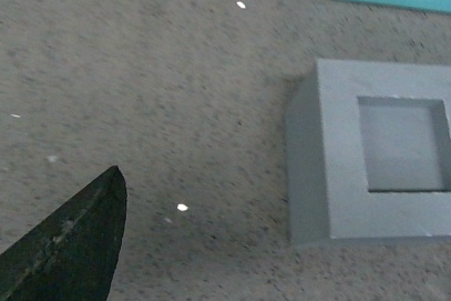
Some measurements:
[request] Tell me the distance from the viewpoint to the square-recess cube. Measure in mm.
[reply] 238
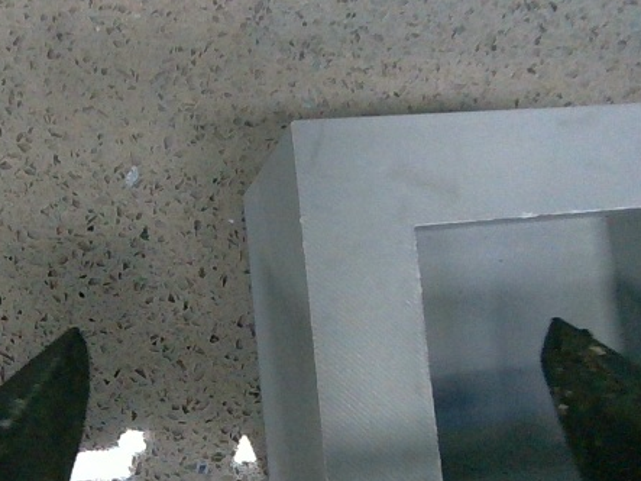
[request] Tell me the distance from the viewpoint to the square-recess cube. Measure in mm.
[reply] 97
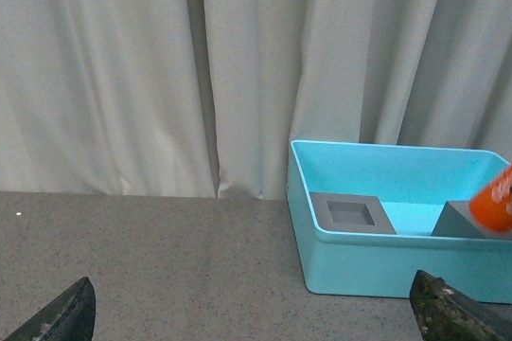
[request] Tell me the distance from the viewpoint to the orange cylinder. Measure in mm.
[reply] 356
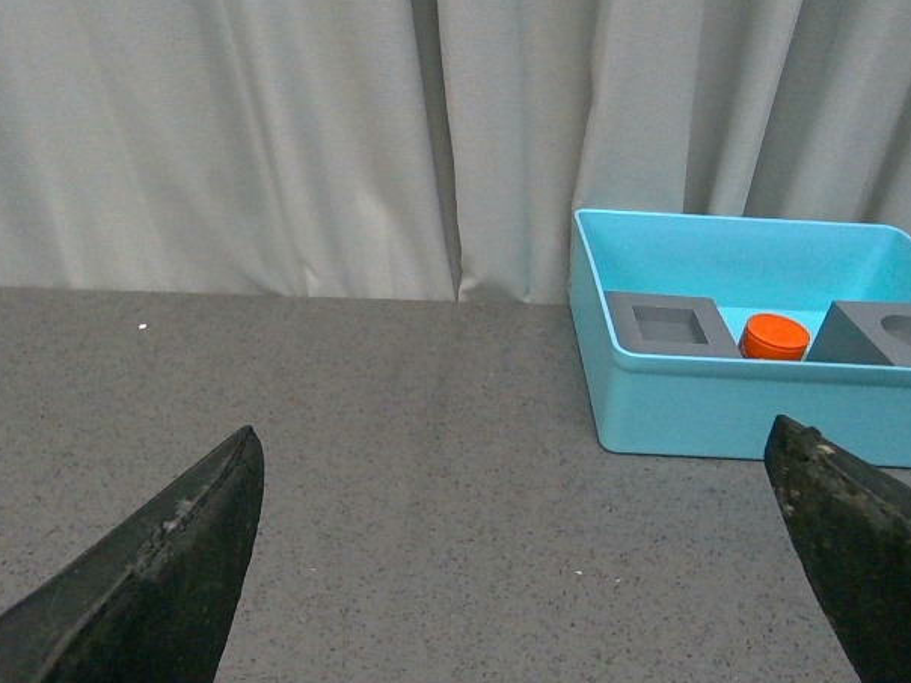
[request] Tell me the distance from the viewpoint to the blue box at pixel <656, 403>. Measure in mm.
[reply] 426
